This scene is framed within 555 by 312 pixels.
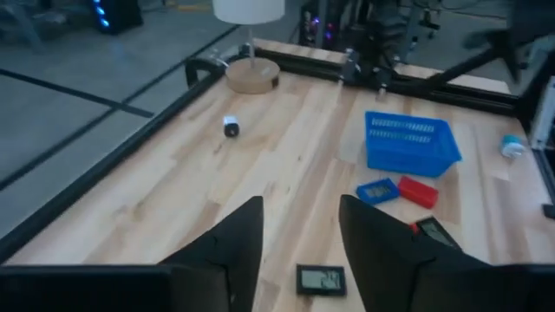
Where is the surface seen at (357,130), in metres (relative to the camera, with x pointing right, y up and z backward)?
(0.170, 0.061, -0.607)

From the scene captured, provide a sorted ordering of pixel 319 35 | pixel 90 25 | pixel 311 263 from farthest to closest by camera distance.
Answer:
pixel 90 25
pixel 319 35
pixel 311 263

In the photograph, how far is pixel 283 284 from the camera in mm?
365

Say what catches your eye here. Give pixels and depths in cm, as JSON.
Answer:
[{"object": "pale-faced rectangle", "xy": [320, 279], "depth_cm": 35.9}]

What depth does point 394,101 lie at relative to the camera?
2.268ft

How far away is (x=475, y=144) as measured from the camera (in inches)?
22.69

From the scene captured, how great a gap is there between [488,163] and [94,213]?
705mm

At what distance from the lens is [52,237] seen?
0.41 m

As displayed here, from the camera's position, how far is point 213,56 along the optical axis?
30.58 inches

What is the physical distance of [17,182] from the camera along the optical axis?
1.65m

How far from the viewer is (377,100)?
2.277 feet

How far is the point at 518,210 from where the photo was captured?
0.46 metres

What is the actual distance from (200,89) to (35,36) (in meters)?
3.47

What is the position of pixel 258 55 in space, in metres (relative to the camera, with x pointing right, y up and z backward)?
(-0.061, 0.314, -0.849)

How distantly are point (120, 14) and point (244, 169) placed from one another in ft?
12.77

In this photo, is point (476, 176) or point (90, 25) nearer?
point (476, 176)

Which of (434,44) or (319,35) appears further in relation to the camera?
(434,44)

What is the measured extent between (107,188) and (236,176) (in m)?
0.22
